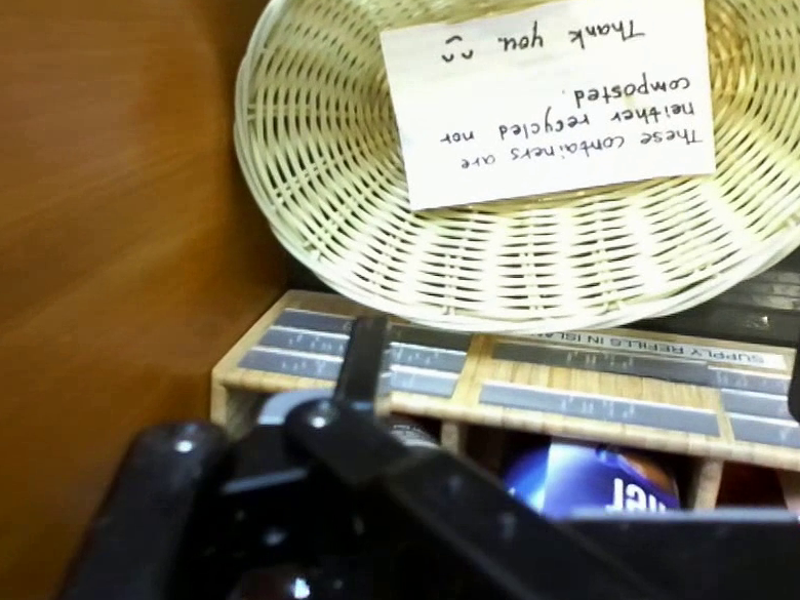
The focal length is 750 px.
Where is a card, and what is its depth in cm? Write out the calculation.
Pixel: (553, 90)
Edge pixels: (394, 113), (708, 73)
Apparent size = sqrt((708 - 394)^2 + (113 - 73)^2) = 317 px
Real size: about 12.6 cm
Distance from the camera = focal length * real size / apparent size = 750 * 12.6 / 317 = 29.8 cm
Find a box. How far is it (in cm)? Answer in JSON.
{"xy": [589, 383], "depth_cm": 29.9}
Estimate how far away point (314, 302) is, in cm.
35.6
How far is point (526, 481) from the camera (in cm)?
27.0
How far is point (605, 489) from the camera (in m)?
0.259
